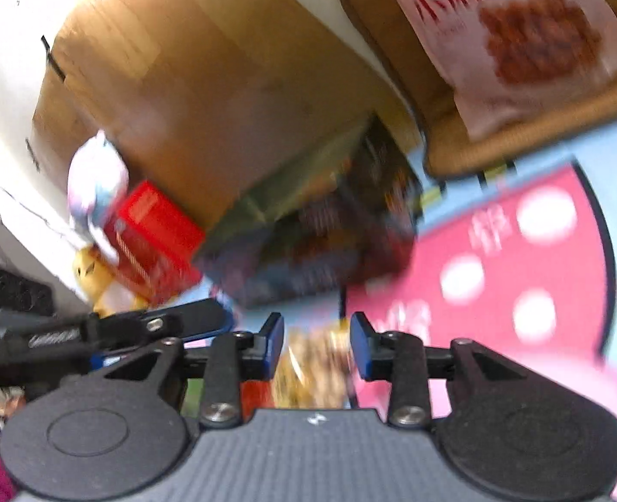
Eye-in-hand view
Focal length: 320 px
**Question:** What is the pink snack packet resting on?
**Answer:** A brown board or tray

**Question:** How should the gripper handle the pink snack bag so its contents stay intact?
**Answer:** Grip gently without squeezing hard

**Question:** The spot at (71, 283) and the red gift box at pixel (154, 242): which one is nearer to the camera?
**Answer:** The red gift box at pixel (154, 242) is closest.

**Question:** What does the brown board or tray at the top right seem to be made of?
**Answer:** It seems to be made of wood.

